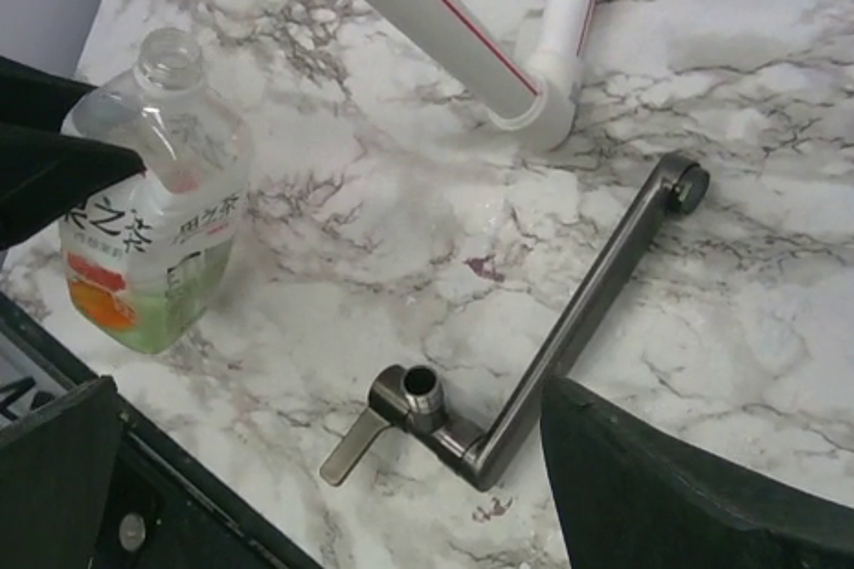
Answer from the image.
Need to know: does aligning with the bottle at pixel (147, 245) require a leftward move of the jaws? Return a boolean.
True
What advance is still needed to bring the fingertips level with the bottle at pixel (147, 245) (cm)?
The bottle at pixel (147, 245) lies ahead of the gripper tips, along the gripper axis, by 17.6 centimeters.
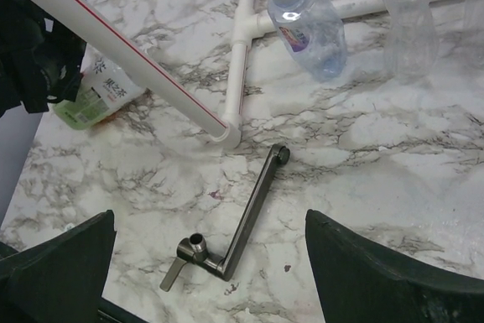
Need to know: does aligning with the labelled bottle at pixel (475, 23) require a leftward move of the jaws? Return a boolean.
False
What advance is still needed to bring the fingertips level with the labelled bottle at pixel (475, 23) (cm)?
The labelled bottle at pixel (475, 23) lies ahead of the gripper tips, along the gripper axis, by 29.5 centimeters.
